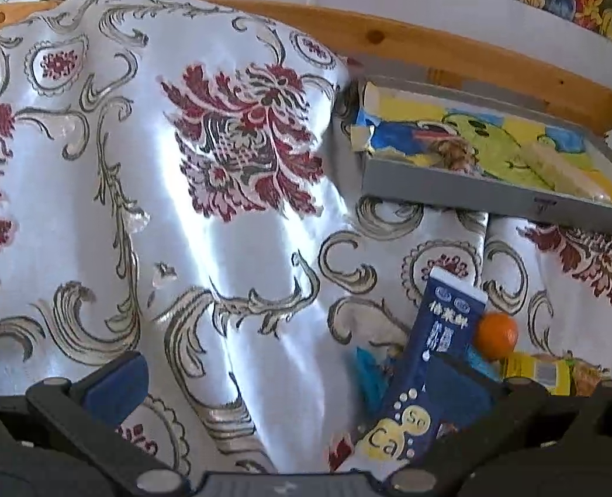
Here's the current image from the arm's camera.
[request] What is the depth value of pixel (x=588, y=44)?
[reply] About 550 millimetres
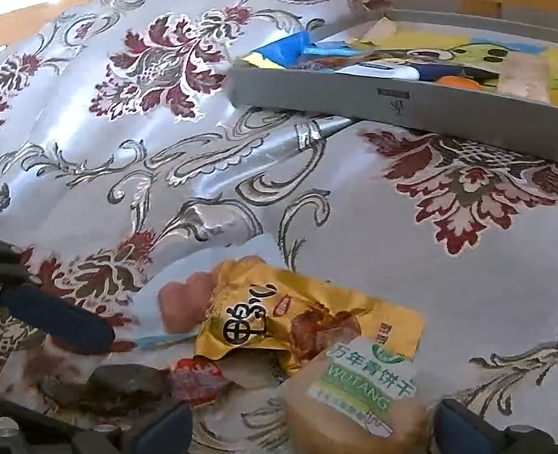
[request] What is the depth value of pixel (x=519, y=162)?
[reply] About 226 millimetres
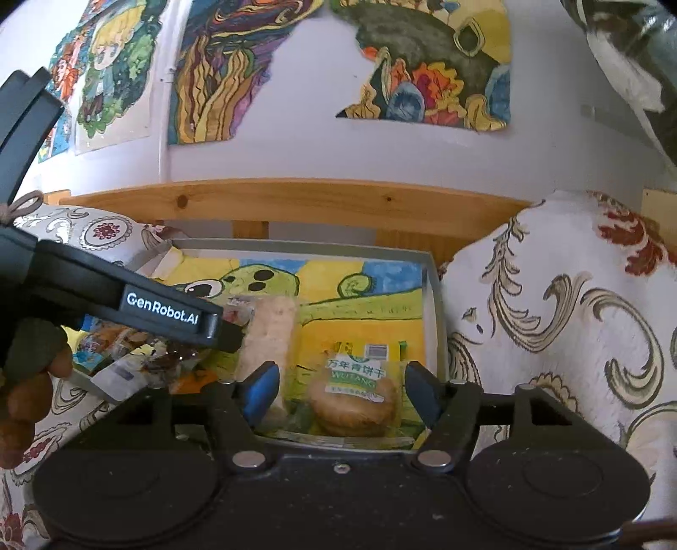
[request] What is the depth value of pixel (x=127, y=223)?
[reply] About 370 millimetres
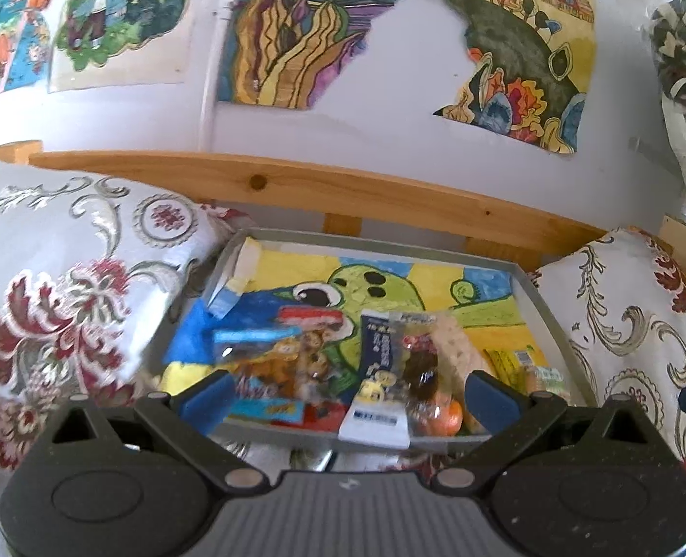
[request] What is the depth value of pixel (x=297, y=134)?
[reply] About 452 millimetres
